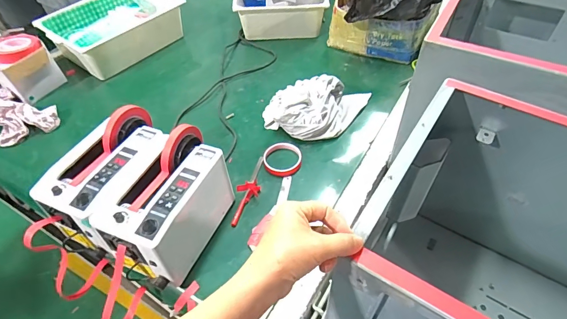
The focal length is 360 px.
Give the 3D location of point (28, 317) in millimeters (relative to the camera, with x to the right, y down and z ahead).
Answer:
(-966, 600, 1363)

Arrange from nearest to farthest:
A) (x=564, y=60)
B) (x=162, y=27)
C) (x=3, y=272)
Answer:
(x=564, y=60) < (x=162, y=27) < (x=3, y=272)

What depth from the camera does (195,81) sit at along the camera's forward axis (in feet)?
3.358

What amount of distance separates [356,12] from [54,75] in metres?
0.849

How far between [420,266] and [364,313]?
0.302 m

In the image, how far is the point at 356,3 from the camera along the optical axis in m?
0.924

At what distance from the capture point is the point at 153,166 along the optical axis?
2.099 ft

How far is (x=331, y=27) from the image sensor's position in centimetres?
107.2

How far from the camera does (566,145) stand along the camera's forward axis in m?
0.444

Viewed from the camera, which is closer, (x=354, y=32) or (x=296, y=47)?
(x=354, y=32)

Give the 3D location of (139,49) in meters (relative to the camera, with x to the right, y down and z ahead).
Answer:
(-0.435, -0.333, 1.087)

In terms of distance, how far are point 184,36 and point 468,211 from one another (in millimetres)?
987

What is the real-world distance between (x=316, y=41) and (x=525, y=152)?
30.87 inches

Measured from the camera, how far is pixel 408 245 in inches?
26.33

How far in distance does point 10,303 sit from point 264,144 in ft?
4.161

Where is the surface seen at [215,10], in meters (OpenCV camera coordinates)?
(-0.269, -0.587, 1.417)

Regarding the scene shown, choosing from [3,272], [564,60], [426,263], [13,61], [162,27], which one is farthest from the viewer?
[3,272]

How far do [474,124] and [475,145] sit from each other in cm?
3.9

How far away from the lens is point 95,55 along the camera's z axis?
3.280 ft

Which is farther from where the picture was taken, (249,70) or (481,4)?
(249,70)

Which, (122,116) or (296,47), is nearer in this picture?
(122,116)

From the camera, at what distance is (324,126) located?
2.691 feet

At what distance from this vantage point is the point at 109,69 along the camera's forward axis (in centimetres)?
104.3
